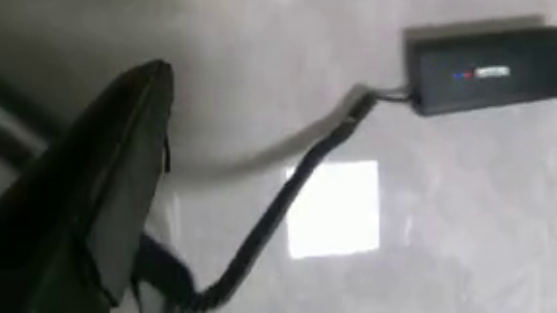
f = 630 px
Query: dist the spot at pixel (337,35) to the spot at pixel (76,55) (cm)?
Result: 30.9 cm
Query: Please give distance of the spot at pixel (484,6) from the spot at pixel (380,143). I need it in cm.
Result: 22.6 cm
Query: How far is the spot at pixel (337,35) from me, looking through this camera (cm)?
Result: 78.3 cm
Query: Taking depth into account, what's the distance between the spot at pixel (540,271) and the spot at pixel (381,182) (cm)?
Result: 27.7 cm
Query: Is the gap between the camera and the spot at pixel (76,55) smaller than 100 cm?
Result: yes
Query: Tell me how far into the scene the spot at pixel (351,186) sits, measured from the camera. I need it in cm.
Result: 82.3 cm
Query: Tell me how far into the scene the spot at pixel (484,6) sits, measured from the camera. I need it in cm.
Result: 78.5 cm
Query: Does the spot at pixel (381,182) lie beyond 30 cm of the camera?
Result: yes
